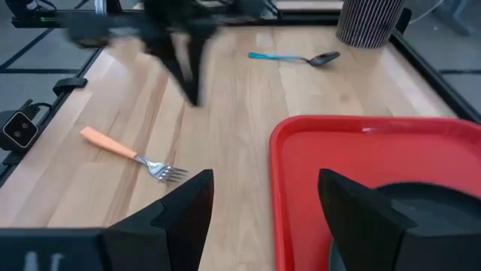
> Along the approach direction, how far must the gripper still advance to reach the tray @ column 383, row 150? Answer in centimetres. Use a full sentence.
The forward distance from the fingertips along the approach axis to the tray @ column 383, row 150 is 23.4 centimetres.
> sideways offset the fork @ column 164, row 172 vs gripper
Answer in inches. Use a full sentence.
The side offset from the fingertips to the fork @ column 164, row 172 works out to 4.6 inches to the left.
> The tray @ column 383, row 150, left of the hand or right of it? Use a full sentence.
Measured against the claw, the tray @ column 383, row 150 lies right.
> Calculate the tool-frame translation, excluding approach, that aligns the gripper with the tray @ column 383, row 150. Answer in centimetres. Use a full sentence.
The sideways and vertical offset from the gripper's axis to the tray @ column 383, row 150 is 20.2 centimetres to the right and 9.1 centimetres down.
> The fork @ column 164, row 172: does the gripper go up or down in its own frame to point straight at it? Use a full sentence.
To aim directly at the fork @ column 164, row 172, the end effector must shift, in its own frame, down.
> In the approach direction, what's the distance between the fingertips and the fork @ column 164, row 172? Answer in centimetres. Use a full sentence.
Counting only the direction the gripper points, the fork @ column 164, row 172 is ahead of the jaw tips by 20.0 centimetres.
